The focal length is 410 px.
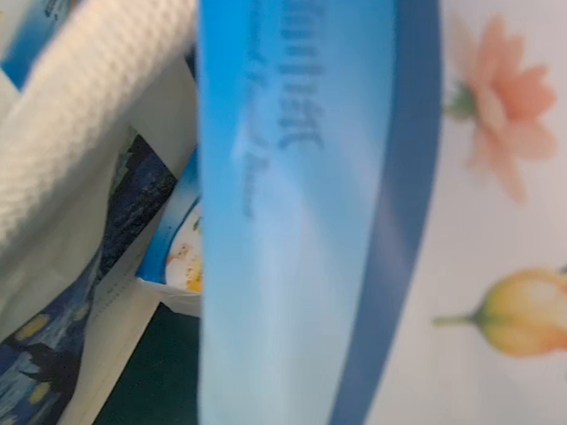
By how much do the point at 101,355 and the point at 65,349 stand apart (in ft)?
0.35

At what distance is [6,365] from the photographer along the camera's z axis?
11.03 inches

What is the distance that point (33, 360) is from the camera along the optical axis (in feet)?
0.99

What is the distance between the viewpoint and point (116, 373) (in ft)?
1.43

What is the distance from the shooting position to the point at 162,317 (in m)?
0.46

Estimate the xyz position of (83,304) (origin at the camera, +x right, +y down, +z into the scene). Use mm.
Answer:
(-130, 61, 326)

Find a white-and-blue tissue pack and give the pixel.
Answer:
[446,265]

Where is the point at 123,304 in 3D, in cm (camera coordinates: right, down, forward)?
(-14.6, 8.5, 44.8)

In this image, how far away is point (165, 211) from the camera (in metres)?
0.43

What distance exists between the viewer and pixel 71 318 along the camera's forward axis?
1.037 ft

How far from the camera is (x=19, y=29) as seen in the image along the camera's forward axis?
284 millimetres

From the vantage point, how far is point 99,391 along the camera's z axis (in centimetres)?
42.9
